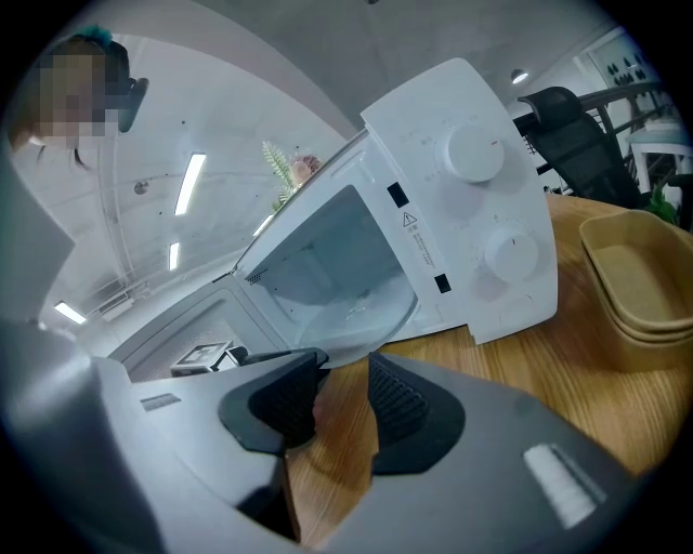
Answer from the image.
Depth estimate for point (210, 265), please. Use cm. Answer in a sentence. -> From the viewpoint of this photo, point (210, 265) is 406.1 centimetres away.
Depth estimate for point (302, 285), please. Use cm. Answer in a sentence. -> From the viewpoint of this photo, point (302, 285) is 43.7 centimetres away.
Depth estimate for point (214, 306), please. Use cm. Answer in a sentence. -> From the viewpoint of this photo, point (214, 306) is 24.5 centimetres away.
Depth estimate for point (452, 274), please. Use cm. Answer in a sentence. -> From the viewpoint of this photo, point (452, 274) is 12.6 centimetres away.
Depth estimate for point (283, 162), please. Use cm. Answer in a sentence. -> From the viewpoint of this photo, point (283, 162) is 21.7 centimetres away.
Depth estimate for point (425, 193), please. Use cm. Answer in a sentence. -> From the viewpoint of this photo, point (425, 193) is 10.6 centimetres away.
